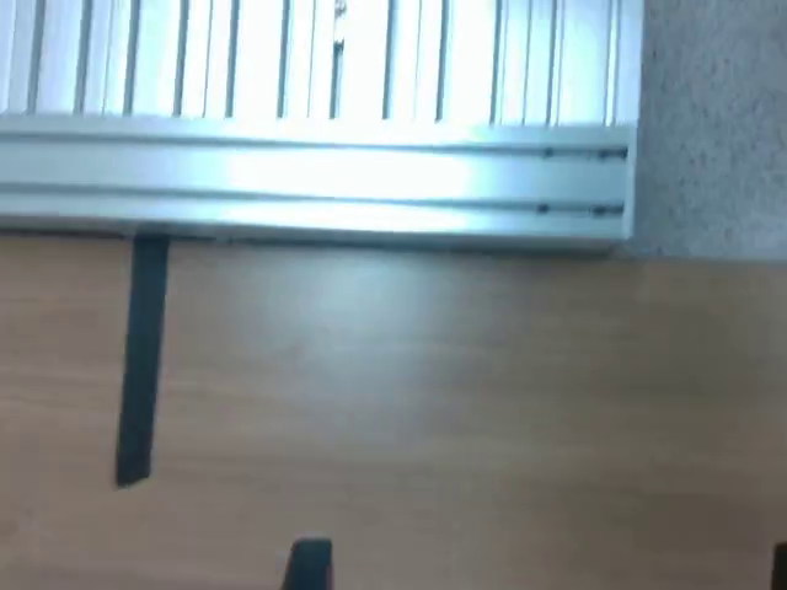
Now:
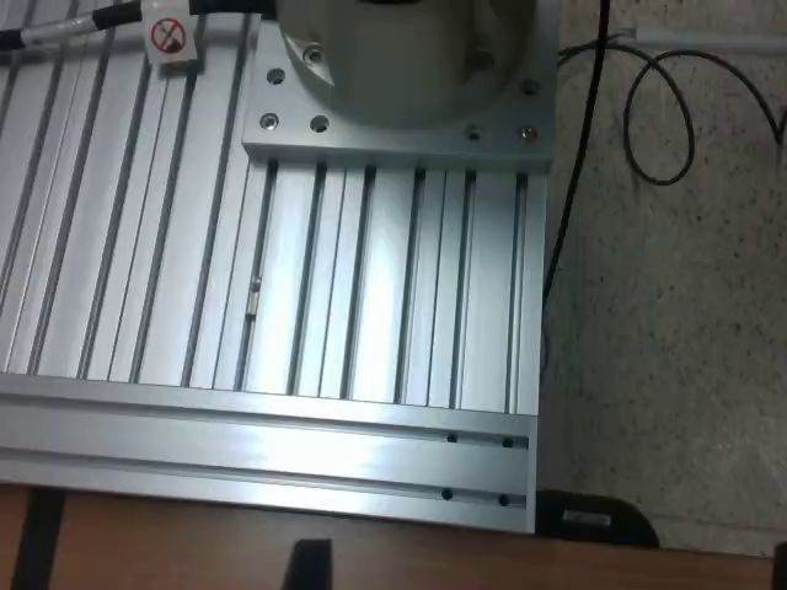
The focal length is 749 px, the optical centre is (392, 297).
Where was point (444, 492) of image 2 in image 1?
[540, 207]
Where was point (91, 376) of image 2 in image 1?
[185, 112]
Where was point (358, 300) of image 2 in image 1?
[448, 19]
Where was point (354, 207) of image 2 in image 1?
out of view
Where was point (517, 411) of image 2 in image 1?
[615, 120]
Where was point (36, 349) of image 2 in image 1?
[129, 86]
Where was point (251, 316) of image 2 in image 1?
[339, 44]
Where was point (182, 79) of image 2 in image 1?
out of view
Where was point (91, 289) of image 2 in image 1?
[175, 22]
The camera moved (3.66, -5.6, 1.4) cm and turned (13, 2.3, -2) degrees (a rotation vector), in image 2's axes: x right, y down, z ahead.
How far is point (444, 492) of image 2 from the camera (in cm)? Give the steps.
In image 1: (540, 207)
Lens distortion: small
With the camera's turn undone = (540, 207) rotated by (-13, -2.3, 2) degrees = (509, 382)
Shift in y = 382 - 492 = -110 px
Pixels from centre = 382 - 297 = 85 px
Depth = (focal length * move down - pixels from centre * move ahead) / shift = (749 * (-5.6) - 85 * 1.4) / (-110) = (-4194.4 - 119) / (-110) = -4313.4 / (-110) = 39.2 cm
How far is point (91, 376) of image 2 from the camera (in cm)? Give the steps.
In image 1: (185, 112)
Lens distortion: small
With the camera's turn undone = (185, 112) rotated by (-13, -2.3, 2) degrees = (163, 277)
Shift in y = 277 - 376 = -99 px
Pixels from centre = 277 - 297 = -20 px
Depth = (focal length * move down - pixels from centre * move ahead) / shift = (749 * (-5.6) - (-20) * 1.4) / (-99) = (-4194.4 - (-28)) / (-99) = -4166.4 / (-99) = 42.1 cm
